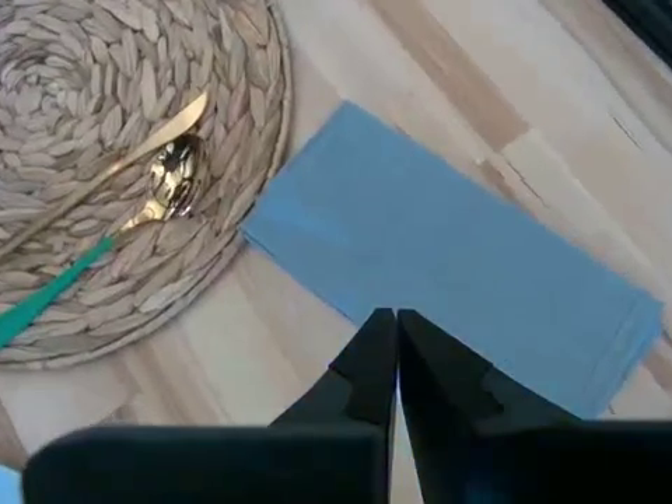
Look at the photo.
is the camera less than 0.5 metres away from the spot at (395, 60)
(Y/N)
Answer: Y
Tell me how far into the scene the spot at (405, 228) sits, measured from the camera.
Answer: ~0.289 metres
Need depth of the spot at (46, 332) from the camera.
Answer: ~0.310 metres
